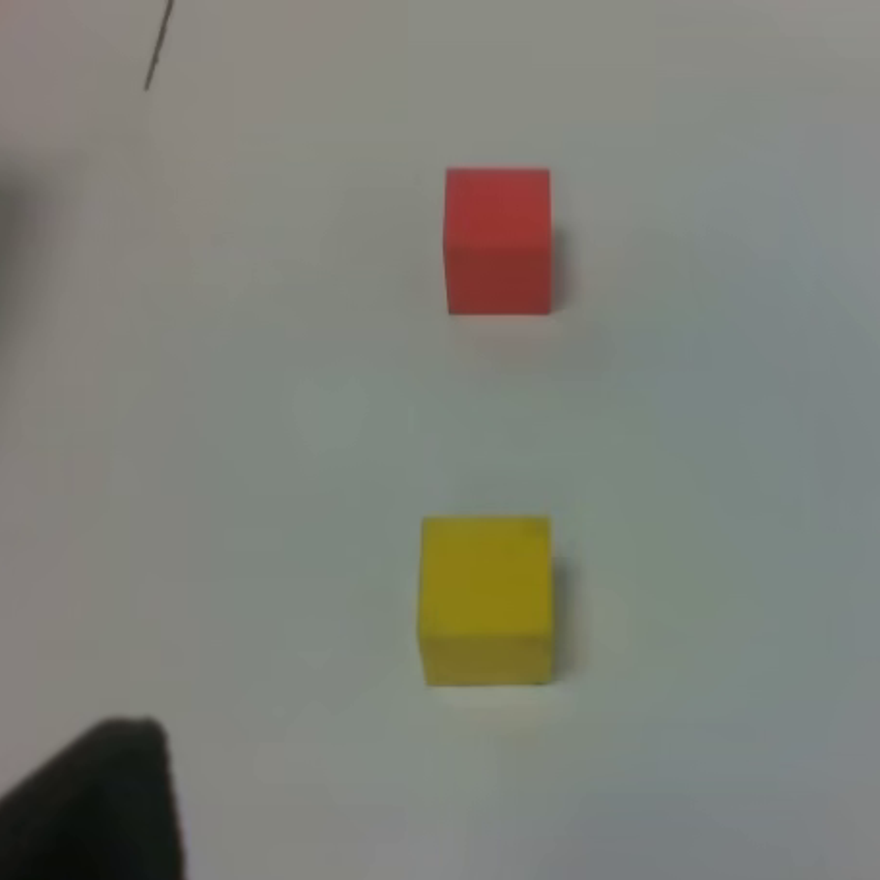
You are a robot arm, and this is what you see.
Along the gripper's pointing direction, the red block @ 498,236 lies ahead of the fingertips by 0.331 metres.
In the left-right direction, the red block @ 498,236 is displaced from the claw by 0.006 metres left.
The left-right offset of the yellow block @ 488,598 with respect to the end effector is 0.010 metres left.
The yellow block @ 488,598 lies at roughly 0.350 metres from the camera.
